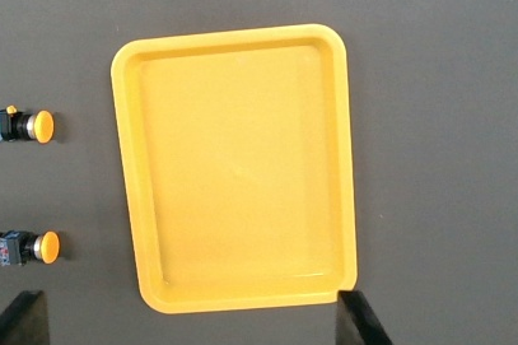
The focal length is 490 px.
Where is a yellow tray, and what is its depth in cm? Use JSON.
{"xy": [236, 166], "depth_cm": 60.2}
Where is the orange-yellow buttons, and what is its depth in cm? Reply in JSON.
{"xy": [21, 127], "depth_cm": 58.0}
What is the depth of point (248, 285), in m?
0.620
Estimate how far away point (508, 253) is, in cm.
61.0
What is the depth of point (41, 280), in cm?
64.4
